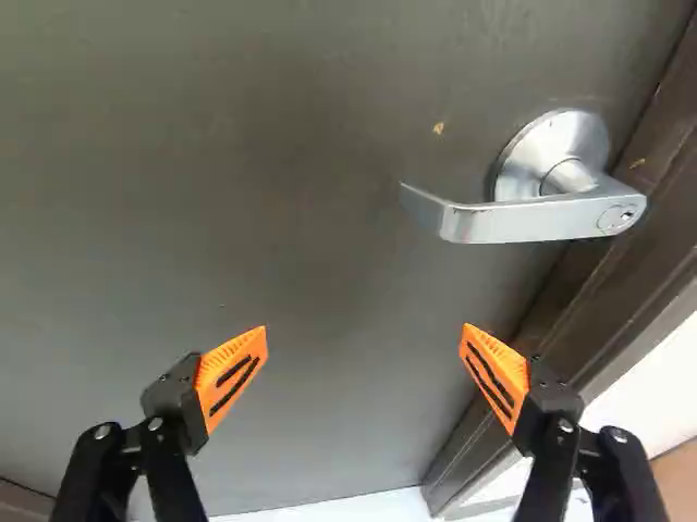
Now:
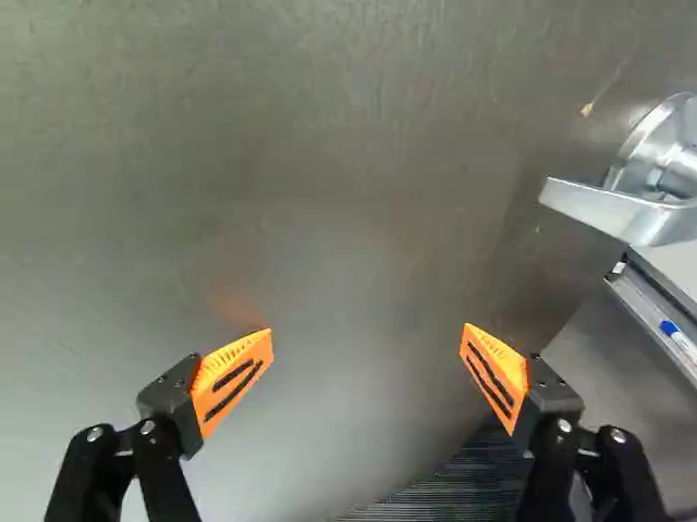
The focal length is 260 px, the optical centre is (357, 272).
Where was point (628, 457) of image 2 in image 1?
on the gripper
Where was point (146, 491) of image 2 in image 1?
on the gripper
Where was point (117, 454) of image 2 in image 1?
on the gripper
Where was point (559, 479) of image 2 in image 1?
on the gripper
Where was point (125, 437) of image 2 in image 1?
on the gripper
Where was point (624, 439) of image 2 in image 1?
on the gripper
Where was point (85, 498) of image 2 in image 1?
on the gripper
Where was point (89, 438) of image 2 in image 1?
on the gripper
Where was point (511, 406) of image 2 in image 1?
on the gripper
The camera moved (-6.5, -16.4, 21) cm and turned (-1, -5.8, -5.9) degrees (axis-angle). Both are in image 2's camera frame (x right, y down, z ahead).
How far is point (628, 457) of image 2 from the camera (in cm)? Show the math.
Same point in image 1: it moves with the camera, so can't triangulate
Depth ≈ 9.0 cm
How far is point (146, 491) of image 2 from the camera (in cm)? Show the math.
Same point in image 1: it moves with the camera, so can't triangulate
Depth ≈ 8.2 cm
